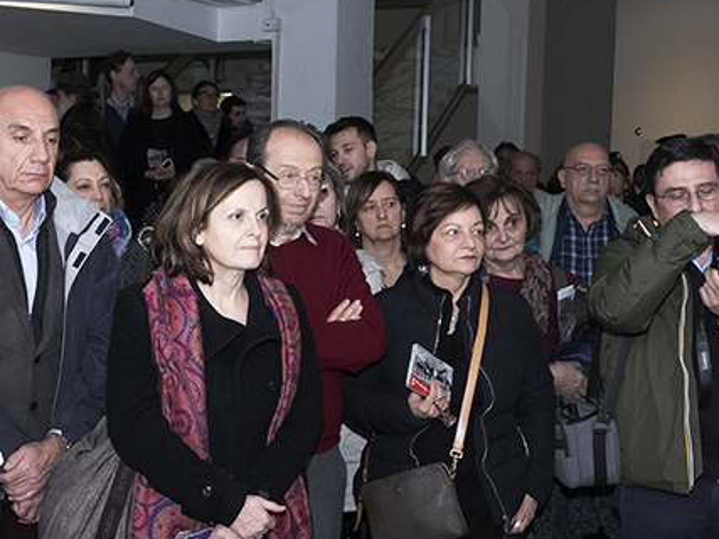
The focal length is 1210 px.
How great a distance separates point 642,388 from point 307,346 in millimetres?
969

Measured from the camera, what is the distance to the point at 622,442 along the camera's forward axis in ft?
10.7

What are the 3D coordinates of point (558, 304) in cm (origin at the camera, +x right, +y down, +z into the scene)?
(66, 12, 430)

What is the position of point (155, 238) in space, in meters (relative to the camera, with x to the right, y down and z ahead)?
(-0.45, -0.07, 2.64)

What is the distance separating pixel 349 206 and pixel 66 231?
4.42ft

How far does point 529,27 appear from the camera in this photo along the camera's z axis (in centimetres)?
1160

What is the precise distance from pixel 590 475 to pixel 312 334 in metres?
1.08

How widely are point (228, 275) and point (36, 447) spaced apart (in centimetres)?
63

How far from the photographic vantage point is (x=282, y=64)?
8691 millimetres

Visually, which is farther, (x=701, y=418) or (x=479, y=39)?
(x=479, y=39)

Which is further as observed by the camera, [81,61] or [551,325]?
[81,61]

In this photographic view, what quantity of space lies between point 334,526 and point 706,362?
3.48 feet

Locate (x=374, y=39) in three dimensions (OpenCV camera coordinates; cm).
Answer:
(10, -174, 932)

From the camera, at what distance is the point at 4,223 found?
2.89 meters

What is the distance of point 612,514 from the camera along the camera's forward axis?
4.66 meters

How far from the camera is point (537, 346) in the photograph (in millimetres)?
3329

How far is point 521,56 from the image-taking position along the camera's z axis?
37.7 ft

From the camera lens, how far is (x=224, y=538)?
2.52m

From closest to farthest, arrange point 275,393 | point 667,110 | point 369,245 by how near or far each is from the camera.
point 275,393
point 369,245
point 667,110

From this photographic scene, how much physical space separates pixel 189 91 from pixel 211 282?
319 inches

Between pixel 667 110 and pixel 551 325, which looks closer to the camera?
pixel 551 325

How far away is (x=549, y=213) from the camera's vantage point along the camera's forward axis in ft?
19.2

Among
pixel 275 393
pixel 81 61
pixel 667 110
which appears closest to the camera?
pixel 275 393
